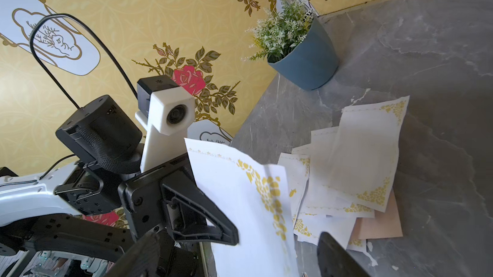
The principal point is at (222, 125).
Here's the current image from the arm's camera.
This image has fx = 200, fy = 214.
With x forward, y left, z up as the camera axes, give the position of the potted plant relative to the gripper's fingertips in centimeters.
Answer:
(32.4, -12.5, 21.6)
